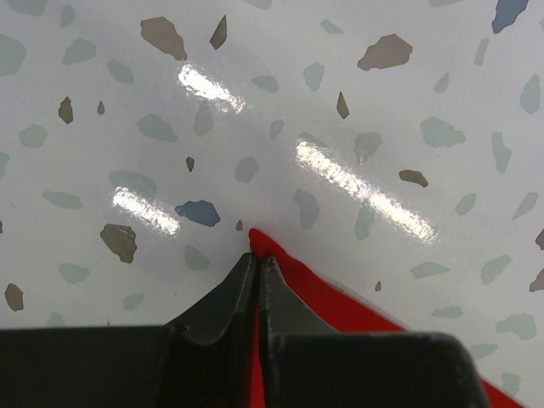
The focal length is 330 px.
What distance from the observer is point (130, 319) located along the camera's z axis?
15.8 cm

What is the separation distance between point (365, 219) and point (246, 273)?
0.211ft

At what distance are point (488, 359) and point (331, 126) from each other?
145 millimetres

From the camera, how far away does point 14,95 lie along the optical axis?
0.436 ft

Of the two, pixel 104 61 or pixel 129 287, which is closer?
pixel 104 61

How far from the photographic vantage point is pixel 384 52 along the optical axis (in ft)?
0.441

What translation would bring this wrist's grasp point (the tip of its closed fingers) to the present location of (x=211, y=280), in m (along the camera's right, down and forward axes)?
(-0.023, 0.010, 0.006)

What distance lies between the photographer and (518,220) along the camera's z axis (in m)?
0.153

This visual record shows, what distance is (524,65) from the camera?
13.8 centimetres

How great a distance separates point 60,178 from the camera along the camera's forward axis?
0.463 ft

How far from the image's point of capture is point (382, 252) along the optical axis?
0.154 meters

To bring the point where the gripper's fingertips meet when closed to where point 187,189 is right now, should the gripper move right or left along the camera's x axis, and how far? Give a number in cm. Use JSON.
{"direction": "left", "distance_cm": 3.1}

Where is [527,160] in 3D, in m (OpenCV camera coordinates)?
(0.112, -0.021, 0.147)

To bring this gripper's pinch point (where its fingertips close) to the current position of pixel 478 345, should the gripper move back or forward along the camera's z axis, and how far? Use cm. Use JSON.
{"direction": "forward", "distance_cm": 2.0}

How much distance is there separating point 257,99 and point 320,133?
0.030 m

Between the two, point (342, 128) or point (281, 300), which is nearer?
point (281, 300)

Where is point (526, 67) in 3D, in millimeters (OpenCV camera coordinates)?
(105, -59, 138)

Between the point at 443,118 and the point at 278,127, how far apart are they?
71 mm

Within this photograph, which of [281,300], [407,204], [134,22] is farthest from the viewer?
[407,204]

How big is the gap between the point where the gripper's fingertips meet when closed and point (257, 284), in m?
0.035

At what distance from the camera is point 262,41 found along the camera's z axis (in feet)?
0.433

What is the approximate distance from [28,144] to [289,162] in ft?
0.362

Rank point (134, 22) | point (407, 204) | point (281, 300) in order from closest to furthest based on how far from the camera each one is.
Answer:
point (281, 300) → point (134, 22) → point (407, 204)

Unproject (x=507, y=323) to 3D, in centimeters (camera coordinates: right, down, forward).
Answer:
(11.6, 5.9, 16.5)

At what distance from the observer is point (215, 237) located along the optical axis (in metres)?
0.150

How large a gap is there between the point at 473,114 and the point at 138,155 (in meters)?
0.145
